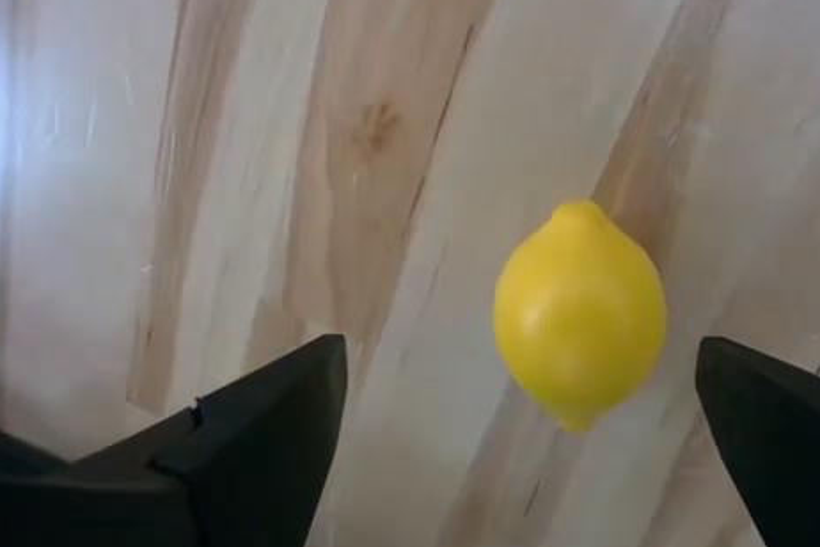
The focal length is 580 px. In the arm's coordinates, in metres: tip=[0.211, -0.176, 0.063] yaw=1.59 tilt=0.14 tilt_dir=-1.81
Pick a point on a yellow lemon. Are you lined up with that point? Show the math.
Yellow lemon: at (579, 292)
Going straight down, the gripper lands at: (532, 297)
Gap right in the picture ≈ 0.011 m
Gap up in the picture ≈ 0.003 m
Picture right, in the arm's axes = (cos(yaw), sin(yaw)) = (cos(1.59), sin(1.59)) = (-0.019, 1.000)
Picture up, in the arm's axes = (-sin(yaw), cos(yaw)) = (-1.000, -0.019)
Move = gap right * picture right + gap up * picture up = 0.011 * (-0.019, 1.000) + 0.003 * (-1.000, -0.019) = (-0.003, 0.011) m
Target = tip + move = (0.211, -0.176) + (-0.003, 0.011) = (0.208, -0.165) m
Length of the move = sqrt((-0.003)^2 + 0.011^2) = 0.011 m
Lined up (within 0.02 m)? 0.011 < 0.02, so yes
